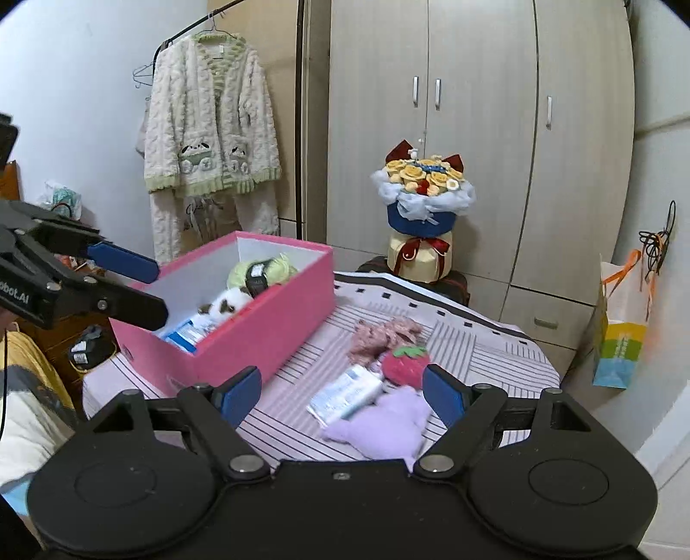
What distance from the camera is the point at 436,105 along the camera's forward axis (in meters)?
0.841

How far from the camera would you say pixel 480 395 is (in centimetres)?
9.2

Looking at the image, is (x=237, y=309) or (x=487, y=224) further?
(x=487, y=224)

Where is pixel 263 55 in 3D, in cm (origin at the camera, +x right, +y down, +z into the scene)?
(-33.3, -105.5, 107.4)

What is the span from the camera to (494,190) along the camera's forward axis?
0.881 meters

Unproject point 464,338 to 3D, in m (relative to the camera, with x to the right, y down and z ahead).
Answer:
(0.201, 0.064, 0.492)

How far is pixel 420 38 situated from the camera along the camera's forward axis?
746 mm

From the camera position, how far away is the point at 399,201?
76.8cm

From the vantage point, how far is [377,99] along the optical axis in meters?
0.909

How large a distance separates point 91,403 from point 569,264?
1.256 meters

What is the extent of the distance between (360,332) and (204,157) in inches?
36.75

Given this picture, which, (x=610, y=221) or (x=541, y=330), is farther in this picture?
(x=541, y=330)

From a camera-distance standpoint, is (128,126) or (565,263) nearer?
(565,263)

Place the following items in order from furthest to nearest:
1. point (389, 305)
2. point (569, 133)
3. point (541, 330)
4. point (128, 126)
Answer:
point (128, 126)
point (541, 330)
point (569, 133)
point (389, 305)

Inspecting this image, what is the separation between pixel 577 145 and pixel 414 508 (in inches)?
42.16

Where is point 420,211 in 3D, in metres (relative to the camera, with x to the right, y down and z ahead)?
(0.196, -0.213, 0.753)

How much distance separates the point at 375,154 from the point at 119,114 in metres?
1.259

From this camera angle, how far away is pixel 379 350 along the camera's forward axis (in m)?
0.422

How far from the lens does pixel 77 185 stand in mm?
1056

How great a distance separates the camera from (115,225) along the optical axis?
131.4cm

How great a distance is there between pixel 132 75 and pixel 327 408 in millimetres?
1687

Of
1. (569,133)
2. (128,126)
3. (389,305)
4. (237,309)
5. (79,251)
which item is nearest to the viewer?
(79,251)

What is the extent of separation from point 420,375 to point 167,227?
105.7cm
